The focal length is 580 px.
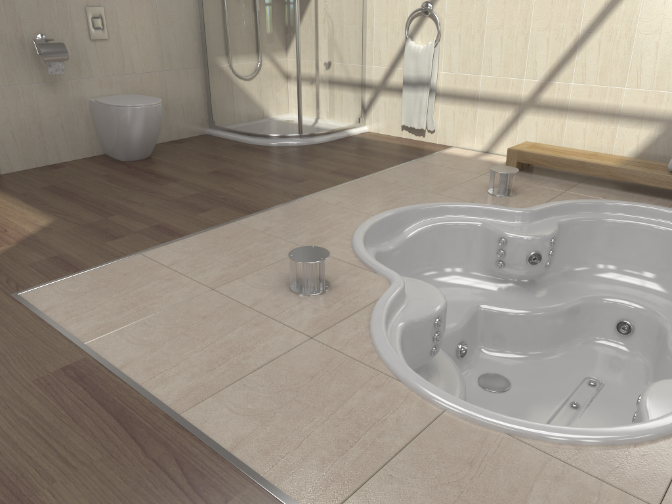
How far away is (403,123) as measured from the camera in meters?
4.31

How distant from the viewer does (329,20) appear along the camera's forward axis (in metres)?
4.04

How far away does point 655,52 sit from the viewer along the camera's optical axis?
124 inches

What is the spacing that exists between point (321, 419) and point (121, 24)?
3.35 metres

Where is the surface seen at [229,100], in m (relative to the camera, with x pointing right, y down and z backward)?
(-0.79, -1.12, -4.31)

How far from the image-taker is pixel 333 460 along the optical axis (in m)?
1.34

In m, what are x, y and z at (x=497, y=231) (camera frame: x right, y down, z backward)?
(0.78, -0.10, -2.80)

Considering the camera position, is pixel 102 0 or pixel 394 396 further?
pixel 102 0

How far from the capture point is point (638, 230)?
9.54 feet

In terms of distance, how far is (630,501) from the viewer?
1225mm

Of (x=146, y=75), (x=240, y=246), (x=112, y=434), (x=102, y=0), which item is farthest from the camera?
(x=146, y=75)

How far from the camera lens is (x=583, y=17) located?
333 cm

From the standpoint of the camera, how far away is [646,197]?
308 cm

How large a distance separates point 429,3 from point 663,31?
4.86 ft

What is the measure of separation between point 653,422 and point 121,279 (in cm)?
180

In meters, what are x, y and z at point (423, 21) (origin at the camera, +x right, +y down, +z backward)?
(0.60, -1.59, -4.01)

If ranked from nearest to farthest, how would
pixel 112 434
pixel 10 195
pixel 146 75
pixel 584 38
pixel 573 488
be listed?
pixel 573 488, pixel 112 434, pixel 10 195, pixel 584 38, pixel 146 75

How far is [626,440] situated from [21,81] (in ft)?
11.9

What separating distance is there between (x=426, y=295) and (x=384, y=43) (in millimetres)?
2702

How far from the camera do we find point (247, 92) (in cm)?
416

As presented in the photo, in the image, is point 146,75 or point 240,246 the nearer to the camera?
point 240,246

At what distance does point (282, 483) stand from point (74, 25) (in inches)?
133

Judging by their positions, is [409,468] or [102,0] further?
[102,0]
